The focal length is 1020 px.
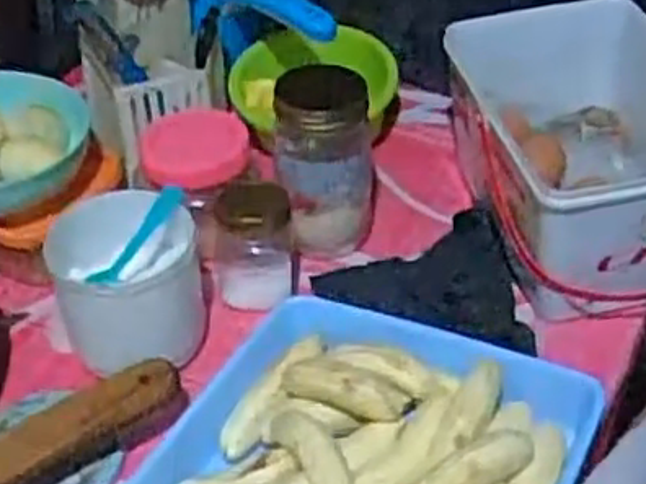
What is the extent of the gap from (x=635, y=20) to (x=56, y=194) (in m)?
0.459

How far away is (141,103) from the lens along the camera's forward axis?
0.817 metres

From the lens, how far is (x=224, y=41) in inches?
35.76

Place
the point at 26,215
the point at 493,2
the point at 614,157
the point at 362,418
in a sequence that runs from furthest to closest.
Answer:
the point at 493,2
the point at 614,157
the point at 26,215
the point at 362,418

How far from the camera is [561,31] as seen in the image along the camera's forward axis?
0.810 m

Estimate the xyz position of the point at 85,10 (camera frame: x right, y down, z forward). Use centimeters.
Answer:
(-18.0, -17.7, 78.7)

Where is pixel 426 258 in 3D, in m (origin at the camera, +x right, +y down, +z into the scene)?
(0.082, 0.013, 0.797)

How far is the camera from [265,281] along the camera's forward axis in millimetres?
775

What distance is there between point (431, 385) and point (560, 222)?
135 millimetres

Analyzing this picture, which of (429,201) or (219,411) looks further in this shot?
(429,201)

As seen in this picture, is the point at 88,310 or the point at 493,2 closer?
the point at 88,310

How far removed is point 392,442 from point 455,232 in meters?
0.227

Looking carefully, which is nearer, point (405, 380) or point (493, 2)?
point (405, 380)

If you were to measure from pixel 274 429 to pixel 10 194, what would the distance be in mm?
252

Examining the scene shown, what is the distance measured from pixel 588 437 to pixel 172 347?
0.302 meters

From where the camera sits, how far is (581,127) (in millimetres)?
865

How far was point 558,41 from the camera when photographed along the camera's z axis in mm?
815

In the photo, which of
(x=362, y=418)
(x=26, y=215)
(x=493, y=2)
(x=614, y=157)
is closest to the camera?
(x=362, y=418)

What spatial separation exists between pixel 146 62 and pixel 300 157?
169 millimetres

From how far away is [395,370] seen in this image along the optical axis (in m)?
0.660

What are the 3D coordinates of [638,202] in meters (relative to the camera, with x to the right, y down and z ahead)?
(0.206, -0.026, 0.654)

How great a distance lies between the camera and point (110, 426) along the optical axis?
25.32 inches

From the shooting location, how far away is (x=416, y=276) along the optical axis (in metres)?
0.785
